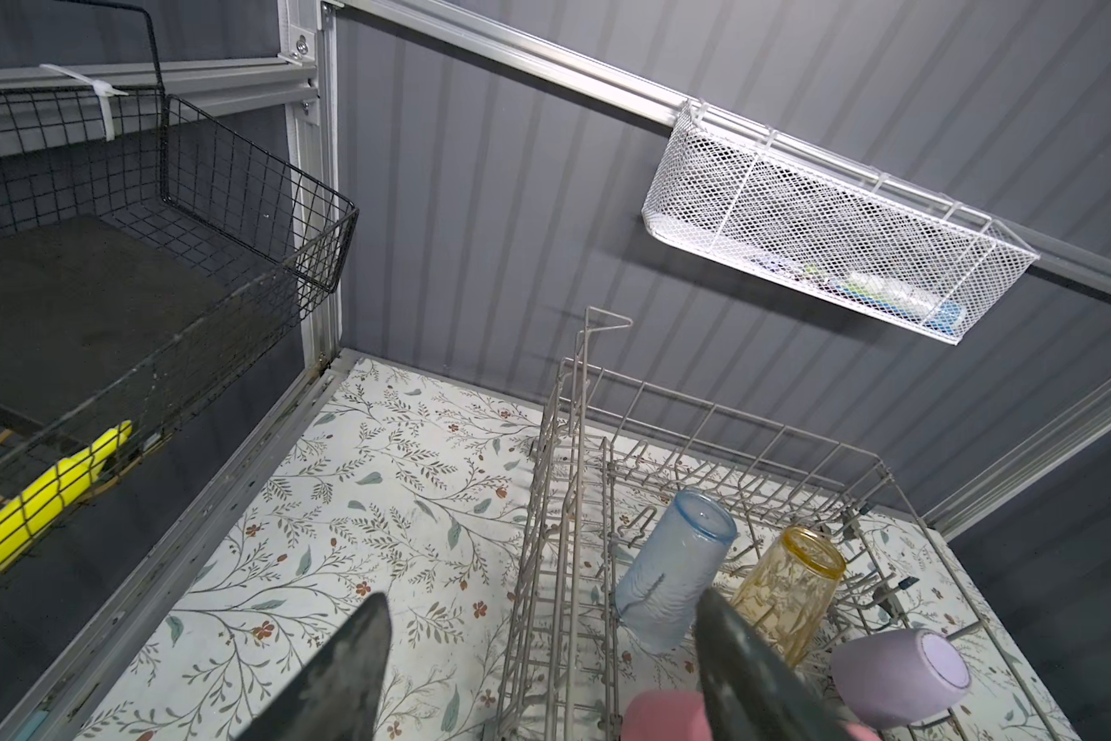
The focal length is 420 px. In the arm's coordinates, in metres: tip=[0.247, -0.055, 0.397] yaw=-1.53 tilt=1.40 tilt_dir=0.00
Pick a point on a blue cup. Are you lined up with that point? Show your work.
Blue cup: at (685, 550)
Spot straight below the gripper: below the image
Error right in the image ≈ 0.208 m
Error up in the image ≈ 0.184 m
Image right, in the arm's axes = (cos(yaw), sin(yaw)) = (cos(-1.53), sin(-1.53)) = (0.041, -0.999)
Image up, in the arm's axes = (-sin(yaw), cos(yaw)) = (0.999, 0.041)
Move = error right · image right + error up · image up = 0.208 · (0.041, -0.999) + 0.184 · (0.999, 0.041) = (0.192, -0.200) m
New position = tip + move = (0.247, -0.055) + (0.192, -0.200) = (0.439, -0.255) m
Distance to move = √(0.192² + (-0.200)²) = 0.277 m
Lined up (within 0.02 m)? 0.277 ≥ 0.02, so no
